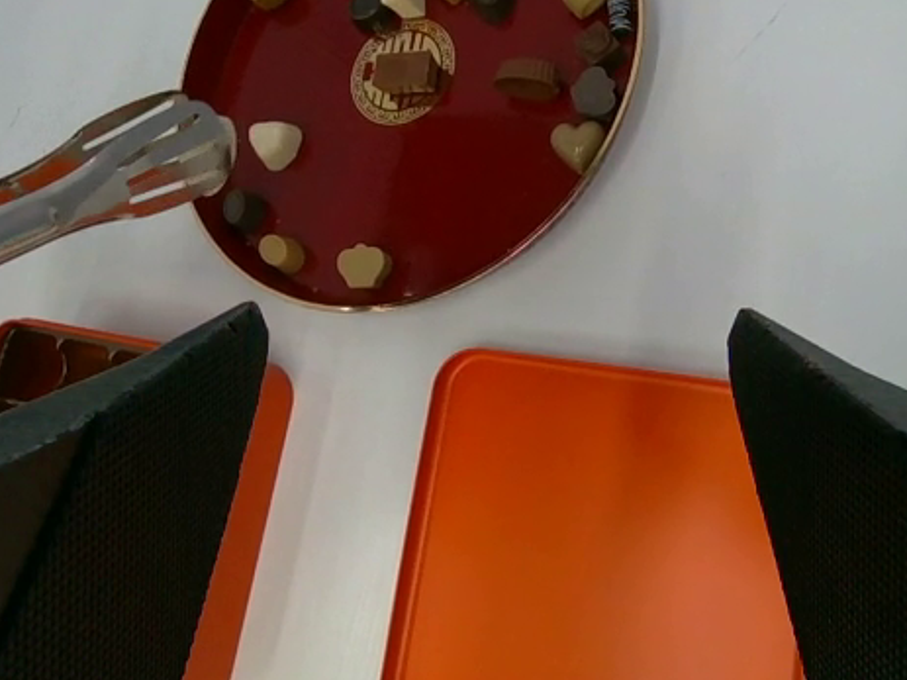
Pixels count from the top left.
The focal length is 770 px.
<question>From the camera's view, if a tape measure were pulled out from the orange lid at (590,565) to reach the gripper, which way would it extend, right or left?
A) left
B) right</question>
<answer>A</answer>
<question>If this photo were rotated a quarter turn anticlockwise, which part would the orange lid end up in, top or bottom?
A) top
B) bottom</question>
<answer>A</answer>
